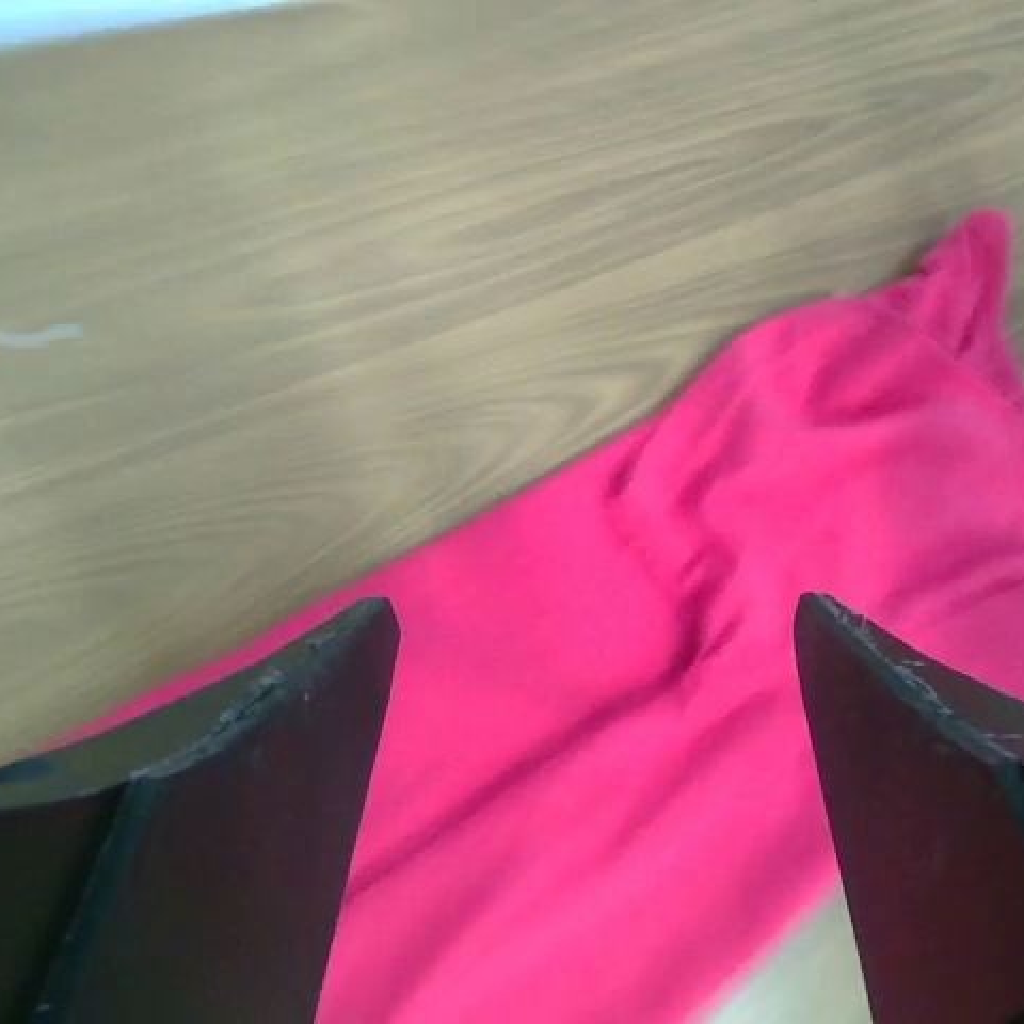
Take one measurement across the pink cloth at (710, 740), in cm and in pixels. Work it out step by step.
True span ≈ 18.2 cm
Edge pixels: (552, 477), (811, 906)
Span in pixels = √((811 − 552)² + (906 − 477)²) = 501 px
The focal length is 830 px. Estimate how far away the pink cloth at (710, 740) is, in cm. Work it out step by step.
Distance from the camera = focal length × true span / span in pixels = 830 × 18.2 / 501 = 30.2 cm
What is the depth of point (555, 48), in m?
0.343
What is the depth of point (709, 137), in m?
0.360
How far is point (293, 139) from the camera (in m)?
0.299
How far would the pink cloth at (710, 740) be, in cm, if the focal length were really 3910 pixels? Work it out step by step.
Distance from the camera = focal length × true span / span in pixels = 3910 × 18.2 / 501 = 142.0 cm
